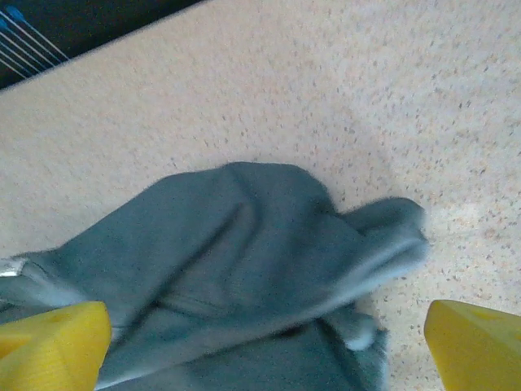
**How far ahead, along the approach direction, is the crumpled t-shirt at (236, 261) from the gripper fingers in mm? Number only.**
159

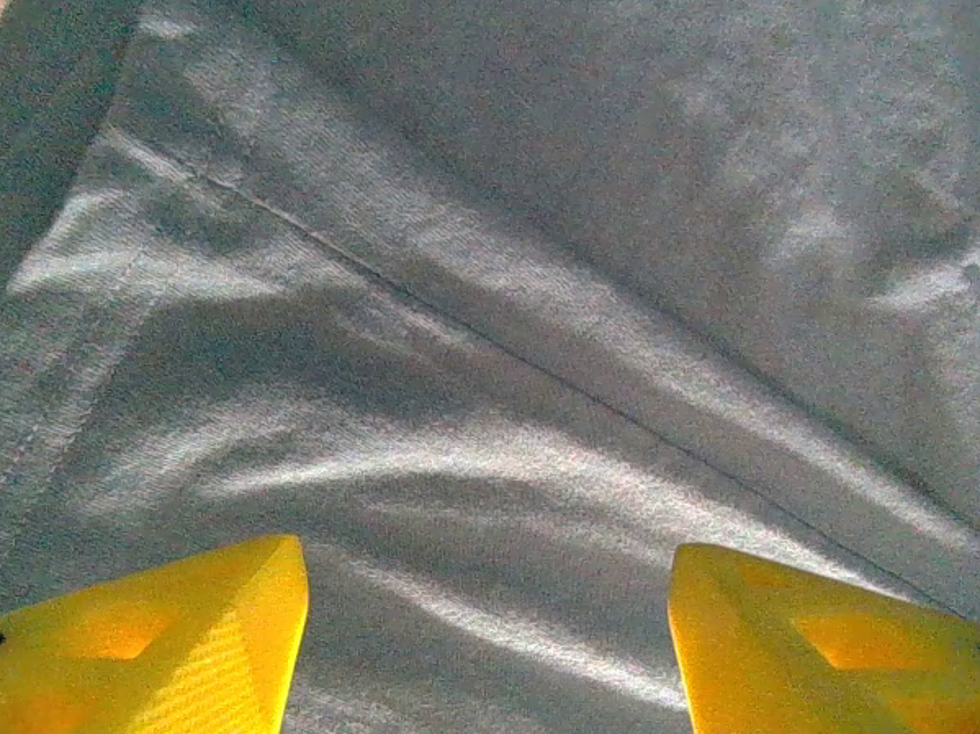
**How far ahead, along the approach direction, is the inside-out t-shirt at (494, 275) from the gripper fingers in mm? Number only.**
61

